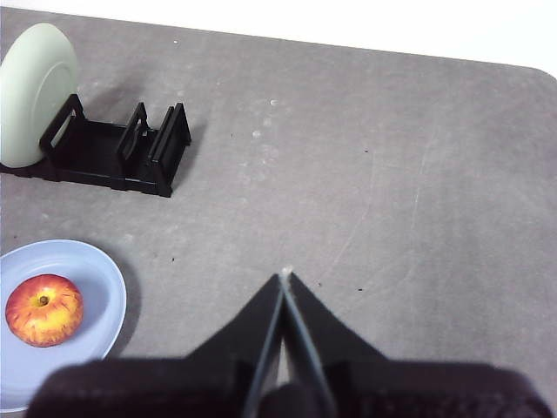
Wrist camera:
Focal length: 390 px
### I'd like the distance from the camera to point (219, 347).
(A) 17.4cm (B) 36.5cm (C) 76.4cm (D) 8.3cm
(D) 8.3cm

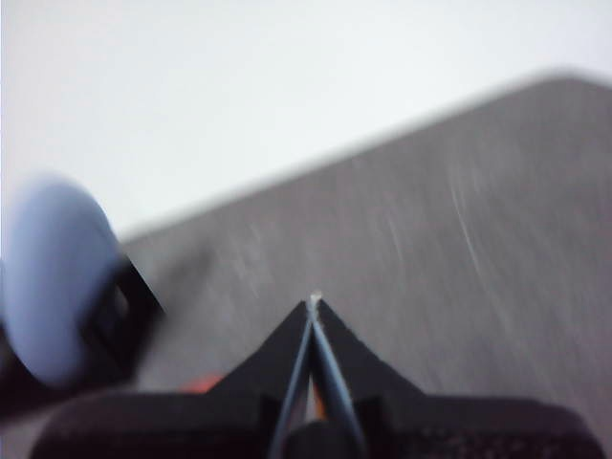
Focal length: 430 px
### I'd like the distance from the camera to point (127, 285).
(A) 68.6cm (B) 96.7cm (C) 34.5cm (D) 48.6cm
(D) 48.6cm

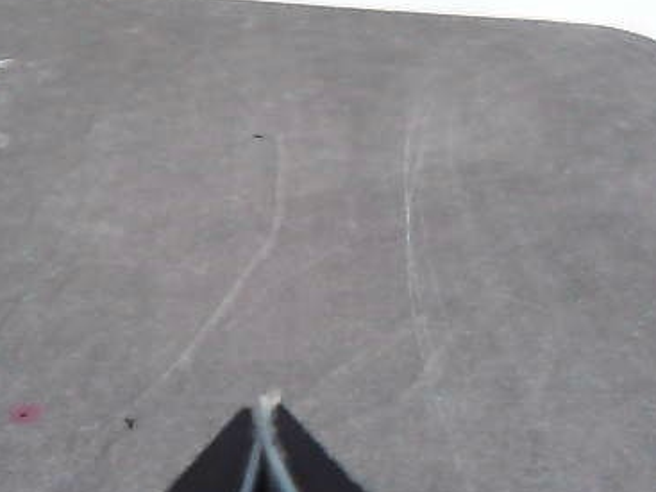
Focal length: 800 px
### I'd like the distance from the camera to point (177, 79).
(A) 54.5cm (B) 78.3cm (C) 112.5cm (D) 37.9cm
(A) 54.5cm

